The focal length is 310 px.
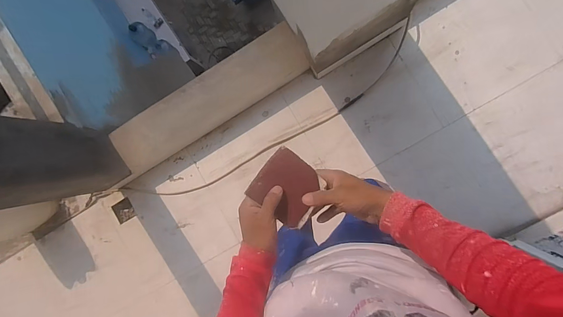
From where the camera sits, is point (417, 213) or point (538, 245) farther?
point (538, 245)

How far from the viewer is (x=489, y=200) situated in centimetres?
123.0

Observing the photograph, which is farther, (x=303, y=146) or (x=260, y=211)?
(x=303, y=146)

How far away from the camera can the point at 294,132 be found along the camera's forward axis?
136.4 centimetres

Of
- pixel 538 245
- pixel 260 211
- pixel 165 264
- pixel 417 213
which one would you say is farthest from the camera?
pixel 165 264

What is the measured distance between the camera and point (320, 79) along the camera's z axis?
1.300 metres

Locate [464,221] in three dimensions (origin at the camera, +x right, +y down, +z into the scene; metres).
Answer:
(0.727, 0.250, 1.252)

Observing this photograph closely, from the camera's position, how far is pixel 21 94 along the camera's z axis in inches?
47.83

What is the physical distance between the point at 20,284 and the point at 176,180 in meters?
1.004

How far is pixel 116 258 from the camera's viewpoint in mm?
1519

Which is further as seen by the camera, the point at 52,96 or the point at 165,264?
the point at 165,264

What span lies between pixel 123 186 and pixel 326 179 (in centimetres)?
126.2

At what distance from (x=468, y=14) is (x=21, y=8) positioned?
6.195 ft

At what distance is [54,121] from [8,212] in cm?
47.4

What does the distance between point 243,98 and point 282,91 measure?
171 millimetres

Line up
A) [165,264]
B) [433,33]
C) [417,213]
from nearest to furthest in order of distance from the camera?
[417,213] < [433,33] < [165,264]

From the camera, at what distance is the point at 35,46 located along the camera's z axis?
1298 millimetres

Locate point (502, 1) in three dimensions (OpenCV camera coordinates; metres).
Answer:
(0.863, -0.612, 1.230)

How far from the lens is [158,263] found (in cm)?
147.6

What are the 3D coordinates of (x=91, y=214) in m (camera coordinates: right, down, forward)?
(-0.911, 0.267, 1.510)

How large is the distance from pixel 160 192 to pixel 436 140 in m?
1.217

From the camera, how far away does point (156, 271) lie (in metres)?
1.485

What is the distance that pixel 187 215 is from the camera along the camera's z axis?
1447 millimetres
